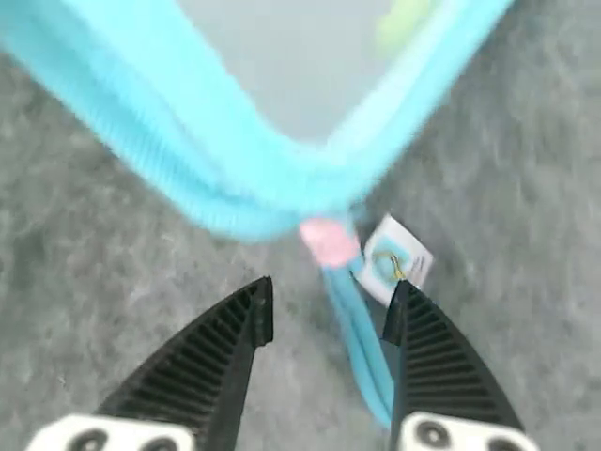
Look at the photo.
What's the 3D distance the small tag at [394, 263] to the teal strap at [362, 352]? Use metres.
0.036 metres.

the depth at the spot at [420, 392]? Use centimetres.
8.8 centimetres.

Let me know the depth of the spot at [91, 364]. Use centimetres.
15.7 centimetres.

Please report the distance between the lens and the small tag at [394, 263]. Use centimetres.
16.3 centimetres.

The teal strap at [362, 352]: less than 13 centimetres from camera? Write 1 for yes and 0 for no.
0

